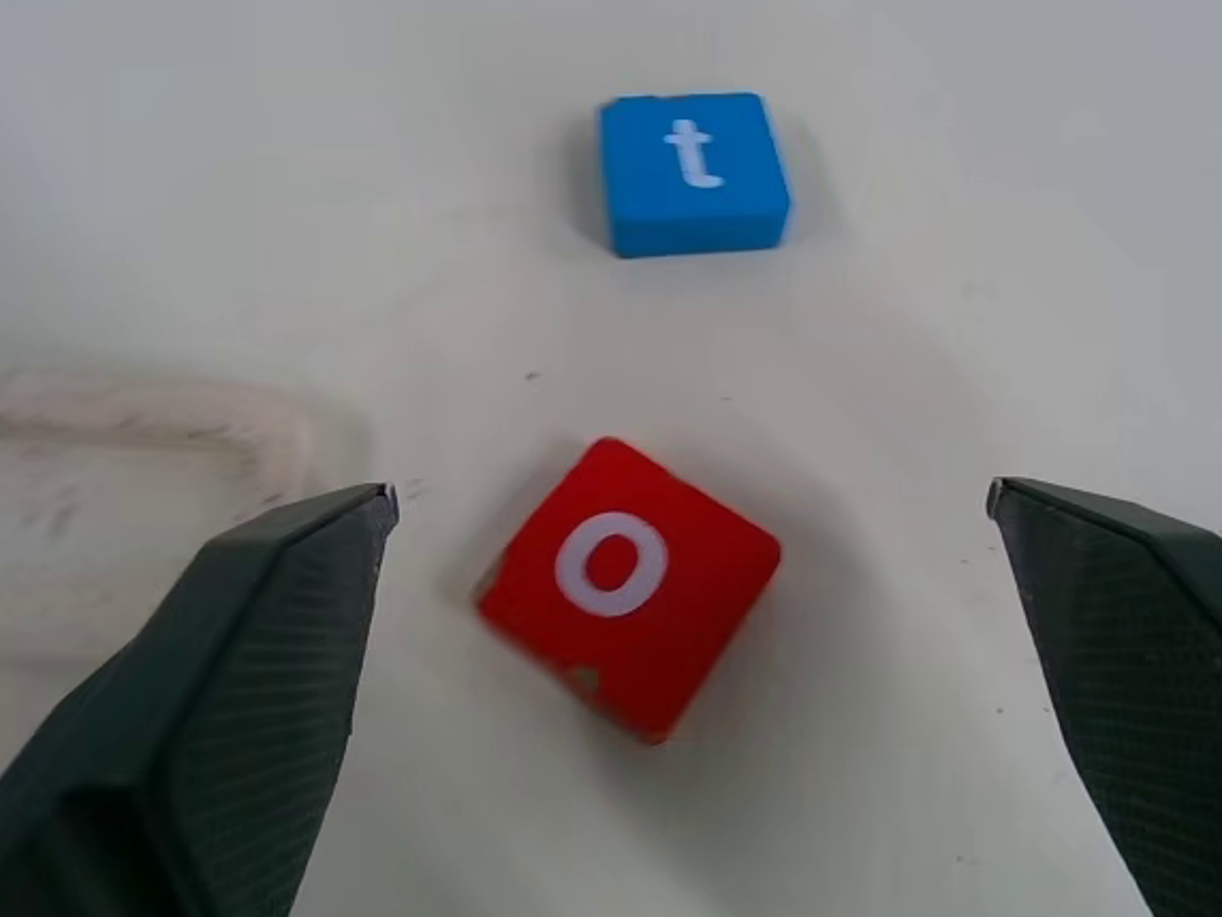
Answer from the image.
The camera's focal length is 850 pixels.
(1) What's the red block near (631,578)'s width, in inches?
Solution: 1.3 in
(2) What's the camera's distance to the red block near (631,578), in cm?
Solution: 12.1 cm
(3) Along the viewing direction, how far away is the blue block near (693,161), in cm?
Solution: 15.4 cm
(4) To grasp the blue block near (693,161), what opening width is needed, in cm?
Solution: 3.2 cm
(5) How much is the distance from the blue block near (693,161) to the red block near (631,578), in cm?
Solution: 7.9 cm
